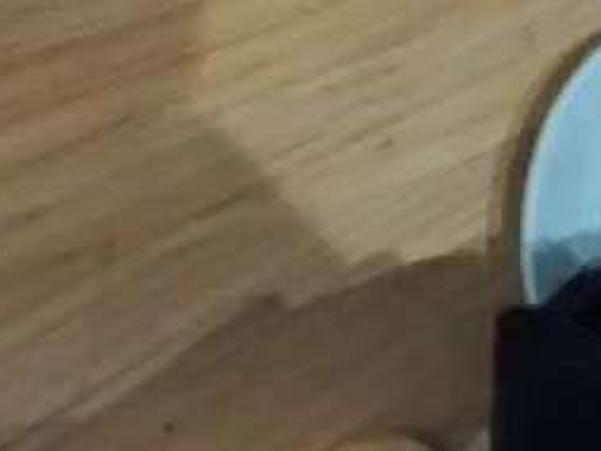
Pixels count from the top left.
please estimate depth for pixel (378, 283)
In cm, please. Close to 19.4 centimetres.
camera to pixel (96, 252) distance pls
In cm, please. The depth is 16.9 centimetres.
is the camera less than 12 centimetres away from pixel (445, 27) Nope.
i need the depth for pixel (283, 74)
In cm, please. Close to 18.2 centimetres.
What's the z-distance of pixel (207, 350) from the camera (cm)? About 17.9 centimetres from the camera.
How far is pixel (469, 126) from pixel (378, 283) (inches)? It comes to 1.7 inches.
